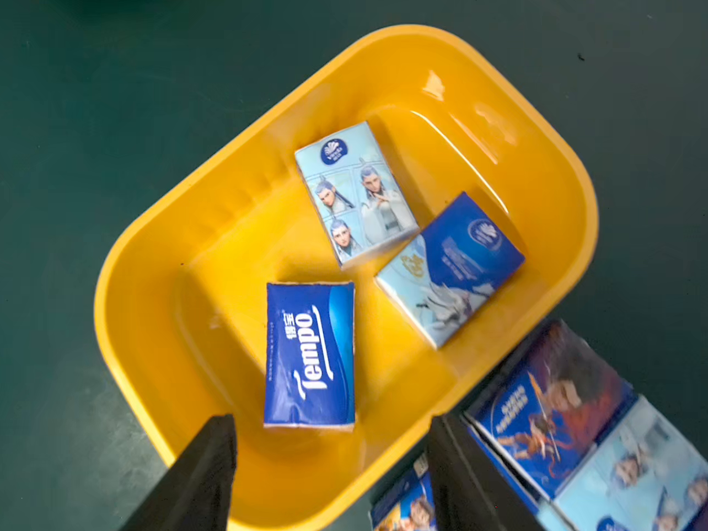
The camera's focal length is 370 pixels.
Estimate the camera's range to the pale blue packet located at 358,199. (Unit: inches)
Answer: Roughly 9.2 inches.
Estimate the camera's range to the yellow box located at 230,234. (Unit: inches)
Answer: Roughly 10.1 inches.
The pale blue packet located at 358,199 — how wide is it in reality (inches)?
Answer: Approximately 2.1 inches.
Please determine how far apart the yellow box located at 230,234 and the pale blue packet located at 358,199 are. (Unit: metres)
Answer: I'd say 0.091 metres.
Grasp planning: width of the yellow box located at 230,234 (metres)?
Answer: roughly 0.171 metres
